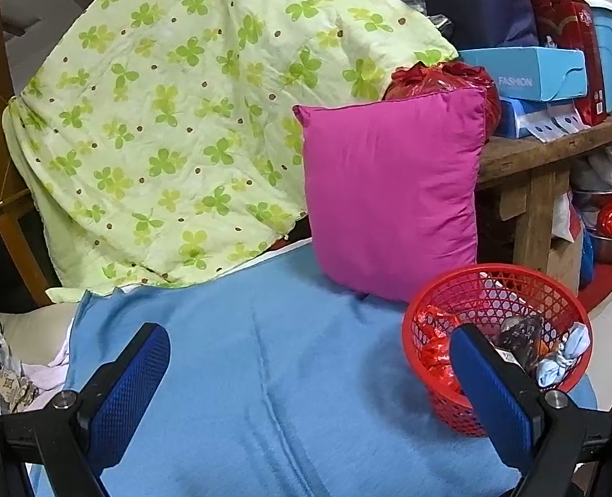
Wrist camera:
Prompt: 1000 millimeters — is the spot at pixel 323,193 closer than that to the camera? (yes/no)
Response: yes

Prompt: Judge whether the spot at pixel 486,412 lies more than 35 millimeters away from the camera. (yes/no)
Response: yes

Prompt: What's the distance to the spot at pixel 73,203 from the camera position? A rough figure will do.
Response: 938 millimeters

Prompt: How far is the spot at pixel 147,258 to the spot at pixel 73,203? A rough figure will do.
Response: 325 millimeters

Prompt: Distance of the spot at pixel 92,125 from the lens? A rough figure will do.
Response: 968 millimeters

Prompt: How far away from the viewer does the spot at pixel 483,395 sit? A rough figure will do.
Response: 87 millimeters

